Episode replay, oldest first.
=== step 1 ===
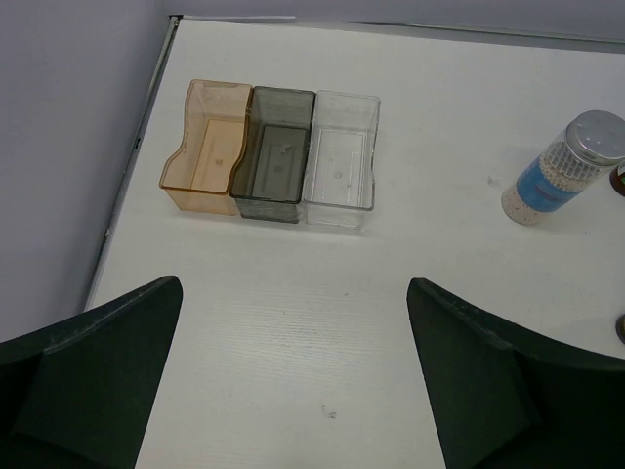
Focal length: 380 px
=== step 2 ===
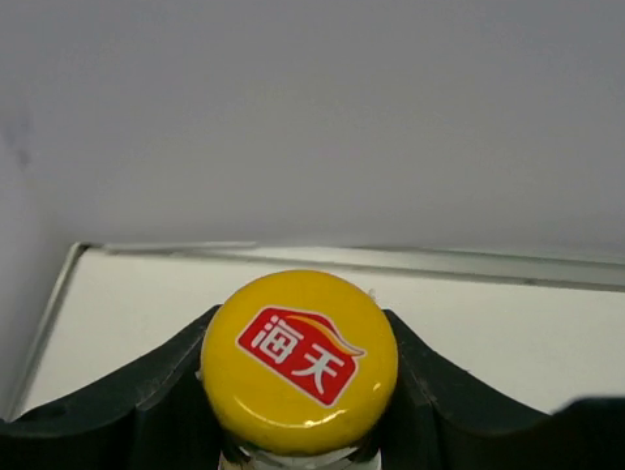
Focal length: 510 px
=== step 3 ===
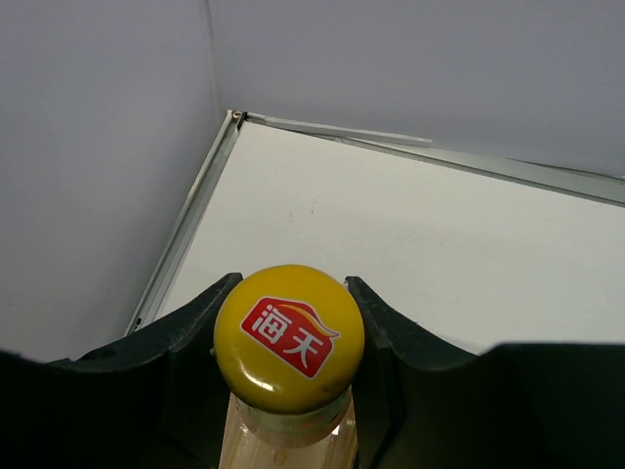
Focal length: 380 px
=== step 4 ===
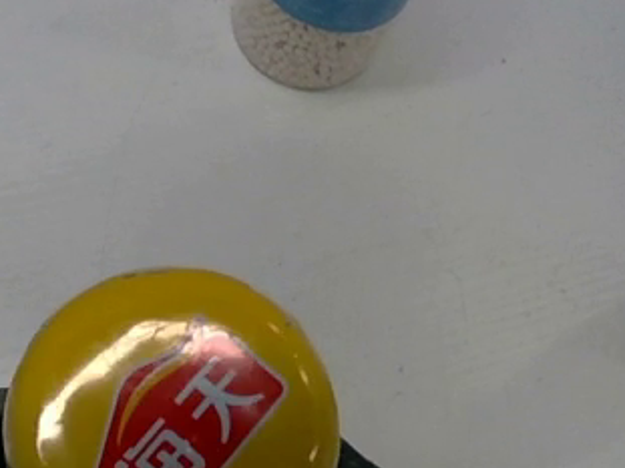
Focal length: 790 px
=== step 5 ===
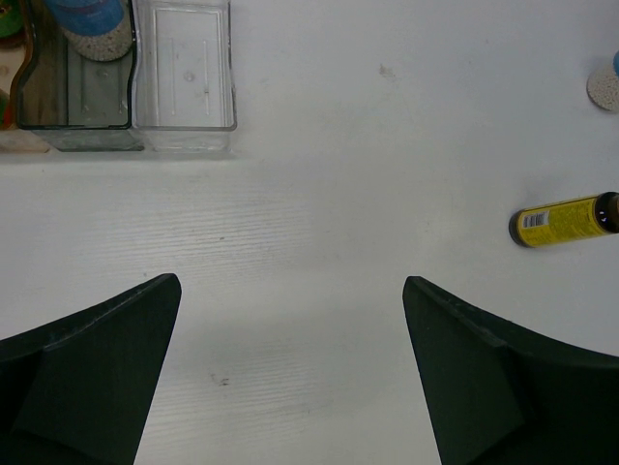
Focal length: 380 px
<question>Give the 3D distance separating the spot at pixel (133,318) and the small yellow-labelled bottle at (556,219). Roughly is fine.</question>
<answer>around 0.38 m</answer>
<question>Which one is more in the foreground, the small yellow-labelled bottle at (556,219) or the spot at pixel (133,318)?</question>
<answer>the spot at pixel (133,318)</answer>
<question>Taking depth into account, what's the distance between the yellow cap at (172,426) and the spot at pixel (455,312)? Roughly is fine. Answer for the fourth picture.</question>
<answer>around 0.21 m</answer>
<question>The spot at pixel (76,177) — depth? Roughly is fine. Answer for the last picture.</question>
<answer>around 0.33 m</answer>
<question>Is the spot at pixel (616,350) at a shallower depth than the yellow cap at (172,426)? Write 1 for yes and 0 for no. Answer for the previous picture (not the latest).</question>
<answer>0</answer>
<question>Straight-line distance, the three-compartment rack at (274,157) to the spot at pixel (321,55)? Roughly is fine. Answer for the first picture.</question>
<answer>around 0.20 m</answer>
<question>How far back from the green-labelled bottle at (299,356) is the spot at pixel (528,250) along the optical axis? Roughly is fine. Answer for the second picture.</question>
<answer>around 0.49 m</answer>
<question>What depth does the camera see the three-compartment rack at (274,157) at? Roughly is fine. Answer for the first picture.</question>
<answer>around 0.51 m</answer>
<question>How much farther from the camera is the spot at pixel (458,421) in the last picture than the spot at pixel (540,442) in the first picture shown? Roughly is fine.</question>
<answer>0.03 m</answer>
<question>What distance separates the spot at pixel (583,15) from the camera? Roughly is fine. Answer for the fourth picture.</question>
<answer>around 0.36 m</answer>
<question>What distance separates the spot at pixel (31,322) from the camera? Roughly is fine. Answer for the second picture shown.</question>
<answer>around 0.51 m</answer>
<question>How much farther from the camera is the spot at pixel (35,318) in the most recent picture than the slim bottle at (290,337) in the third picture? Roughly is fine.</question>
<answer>0.23 m</answer>
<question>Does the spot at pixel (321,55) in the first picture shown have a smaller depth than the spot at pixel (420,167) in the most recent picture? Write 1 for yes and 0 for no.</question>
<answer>0</answer>
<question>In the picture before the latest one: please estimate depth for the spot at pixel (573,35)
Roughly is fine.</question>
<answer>around 0.35 m</answer>
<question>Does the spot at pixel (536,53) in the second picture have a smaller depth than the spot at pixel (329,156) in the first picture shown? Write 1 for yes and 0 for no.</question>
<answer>1</answer>
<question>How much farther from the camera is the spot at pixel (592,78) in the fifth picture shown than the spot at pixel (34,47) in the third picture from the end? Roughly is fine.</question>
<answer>0.28 m</answer>
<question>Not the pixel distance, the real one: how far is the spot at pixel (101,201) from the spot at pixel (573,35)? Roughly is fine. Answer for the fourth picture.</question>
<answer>around 0.21 m</answer>
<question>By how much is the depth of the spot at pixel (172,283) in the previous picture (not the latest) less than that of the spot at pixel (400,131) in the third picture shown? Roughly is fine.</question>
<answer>0.28 m</answer>
